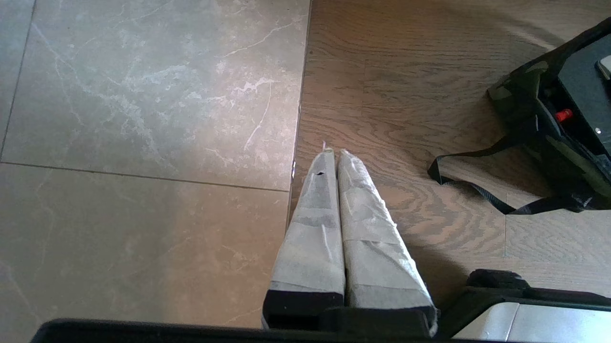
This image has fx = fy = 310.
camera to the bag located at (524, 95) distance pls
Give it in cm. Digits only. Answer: 54.2
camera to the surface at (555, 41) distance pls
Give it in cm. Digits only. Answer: 65.9
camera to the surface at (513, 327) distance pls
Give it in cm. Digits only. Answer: 35.8
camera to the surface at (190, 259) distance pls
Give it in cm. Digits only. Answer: 59.7
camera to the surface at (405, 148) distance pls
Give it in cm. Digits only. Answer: 63.5
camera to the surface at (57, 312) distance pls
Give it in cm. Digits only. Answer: 59.3
